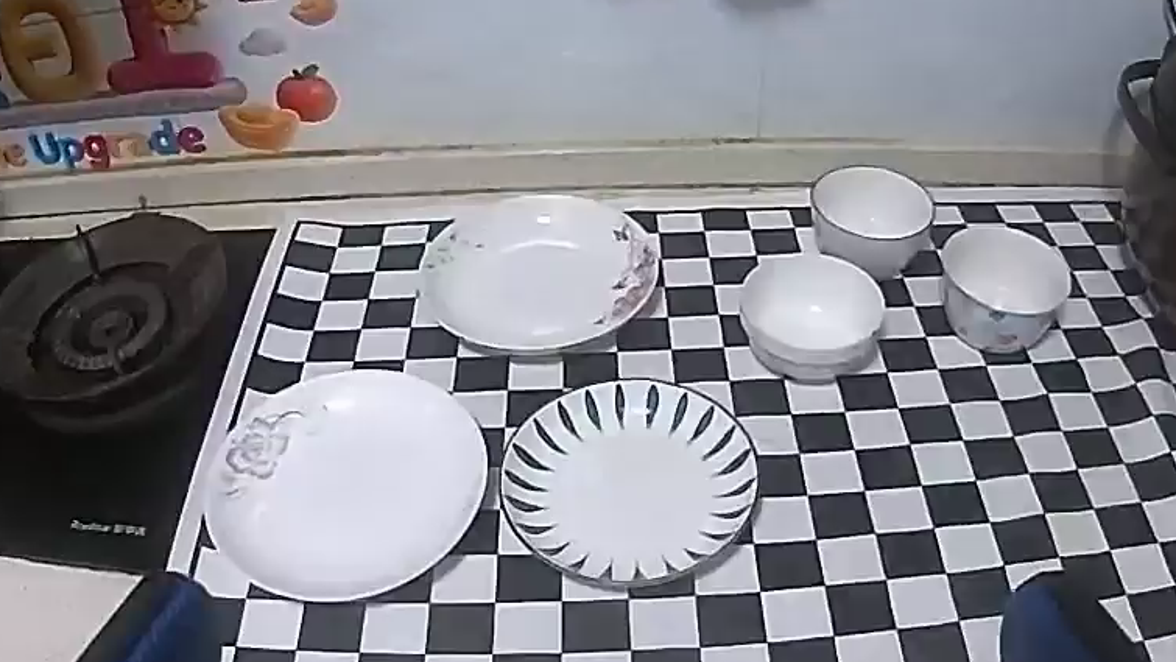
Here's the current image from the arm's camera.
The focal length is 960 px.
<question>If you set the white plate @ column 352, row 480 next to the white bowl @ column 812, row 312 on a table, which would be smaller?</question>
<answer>the white bowl</answer>
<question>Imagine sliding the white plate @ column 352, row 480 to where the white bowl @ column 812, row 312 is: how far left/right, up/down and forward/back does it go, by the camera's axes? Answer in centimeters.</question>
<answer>right 34.8 centimeters, up 12.2 centimeters, forward 6.4 centimeters</answer>
